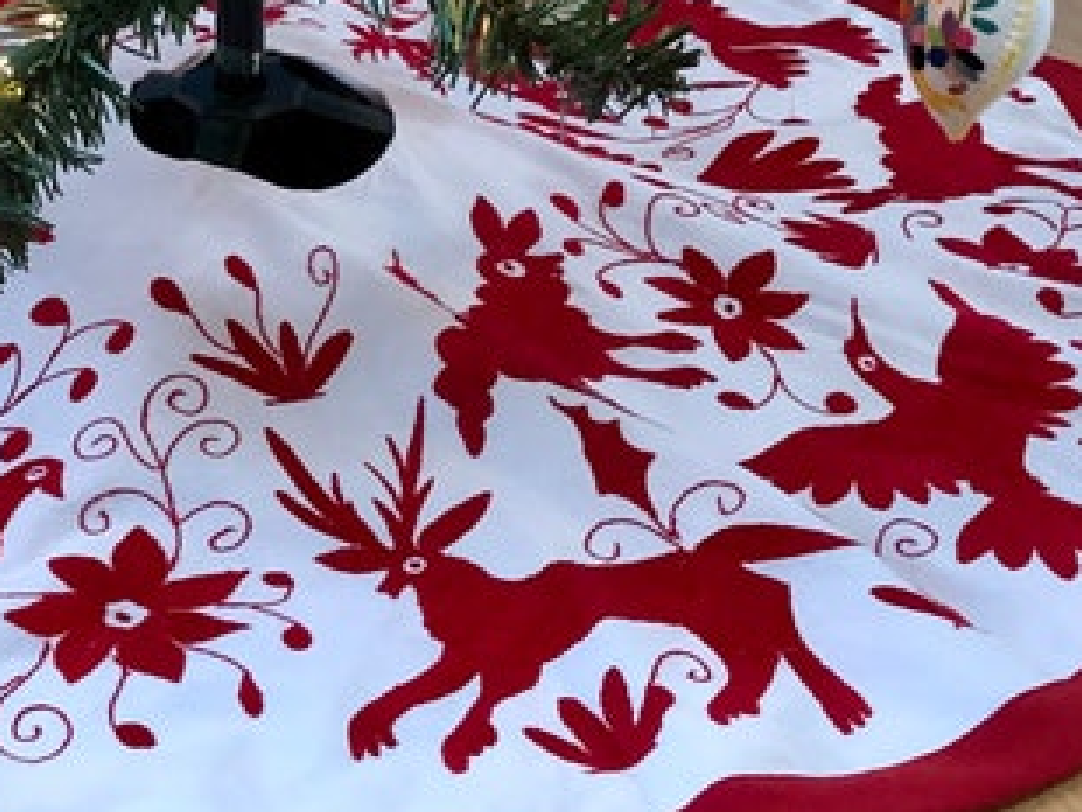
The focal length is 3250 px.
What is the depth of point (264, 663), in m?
1.582
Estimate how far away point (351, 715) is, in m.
1.554
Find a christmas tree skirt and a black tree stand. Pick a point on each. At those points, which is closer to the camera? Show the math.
Christmas tree skirt: pixel (285, 463), depth ≈ 170.4 cm
Black tree stand: pixel (260, 106), depth ≈ 189.9 cm
Depths: 170.4 < 189.9
Answer: christmas tree skirt
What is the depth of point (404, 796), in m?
1.514
